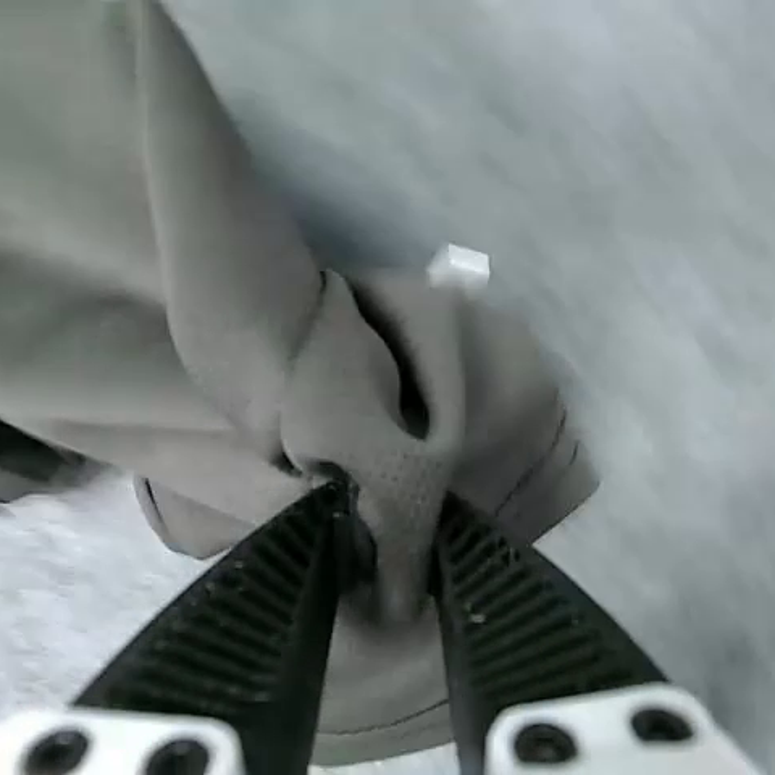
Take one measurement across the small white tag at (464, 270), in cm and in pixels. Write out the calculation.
Physical span ≈ 1.9 cm
Edge pixels: (431, 262), (489, 277)
Span in the image = sqrt((489 - 431)^2 + (277 - 262)^2) = 60 px
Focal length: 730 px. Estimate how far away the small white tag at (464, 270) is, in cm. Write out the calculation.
Distance from the camera = focal length * physical span / span in the image = 730 * 1.9 / 60 = 23.1 cm
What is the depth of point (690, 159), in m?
0.228
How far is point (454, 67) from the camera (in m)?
0.225
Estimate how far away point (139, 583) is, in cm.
26.3
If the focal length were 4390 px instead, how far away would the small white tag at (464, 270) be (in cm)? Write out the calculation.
Distance from the camera = focal length * physical span / span in the image = 4390 * 1.9 / 60 = 139.0 cm
